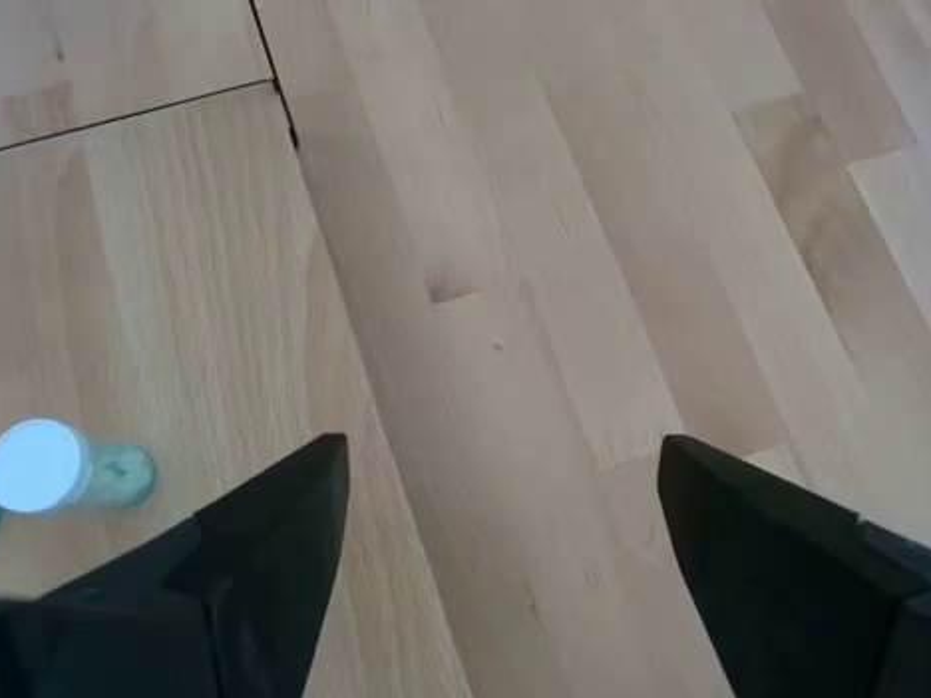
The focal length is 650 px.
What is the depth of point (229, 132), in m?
0.278
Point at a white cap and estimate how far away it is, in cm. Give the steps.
Location: (38, 474)
Edge pixels: (37, 420), (37, 512)
Size in pixels = 512 - 420 = 92 px
Actual size ≈ 2.6 cm
Depth = focal length * actual size / size in pixels = 650 * 2.6 / 92 = 18.4 cm
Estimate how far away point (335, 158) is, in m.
0.328
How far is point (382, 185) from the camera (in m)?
0.326
